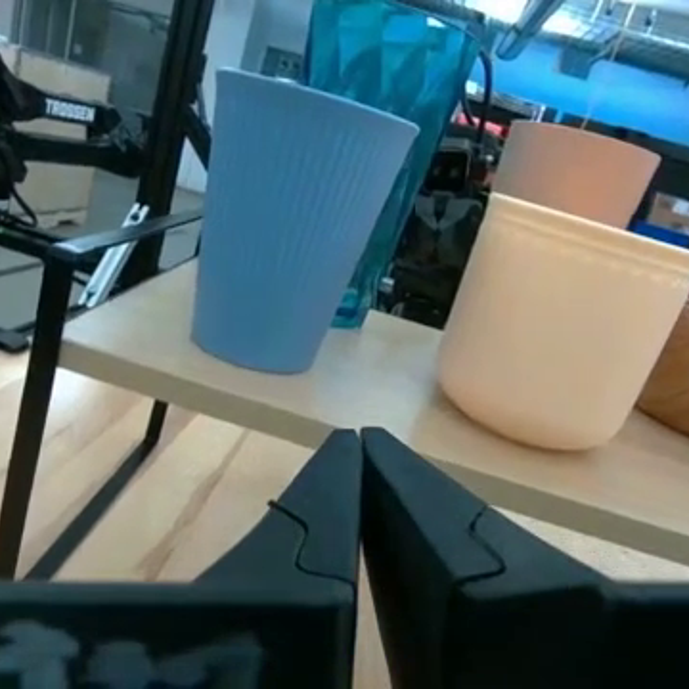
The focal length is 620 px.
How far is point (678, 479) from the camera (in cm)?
26.1
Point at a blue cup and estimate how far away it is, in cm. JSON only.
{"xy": [307, 150], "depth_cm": 21.2}
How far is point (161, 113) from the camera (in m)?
0.726
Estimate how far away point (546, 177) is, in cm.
30.3
